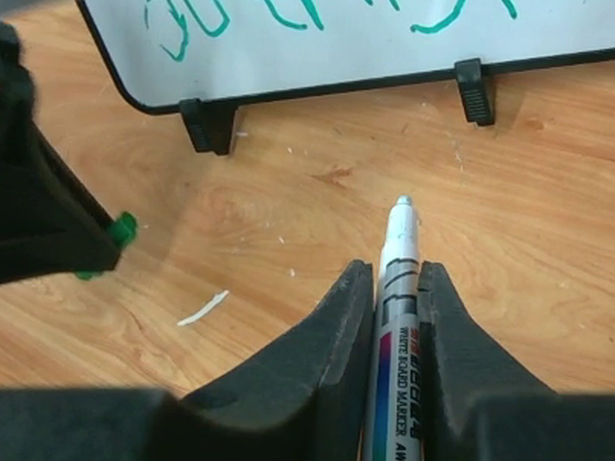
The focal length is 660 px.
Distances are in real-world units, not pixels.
How far is the spot at (330, 367) from the spot at (421, 191)? Answer in a sentence.
The straight-line distance between the spot at (330, 367) and the spot at (421, 191) is 253 mm.
Less than 800 mm between the lens and the spot at (479, 125)? Return a boolean.
True
Depth reading at the spot at (49, 264)? Answer in a sentence.
The spot at (49, 264) has a depth from the camera of 329 mm.
I want to know how far the spot at (215, 310) is from the camera. Answer in a sentence.
The spot at (215, 310) appears at a camera distance of 368 mm.
How much distance separates the camera from the spot at (179, 299)? Answer in a sentence.
From where the picture was taken, the spot at (179, 299) is about 383 mm away.
Is it the spot at (421, 191) or the spot at (330, 367) that's farther from the camera? Answer in a sentence.
Depth comparison of the spot at (421, 191) and the spot at (330, 367): the farther is the spot at (421, 191).
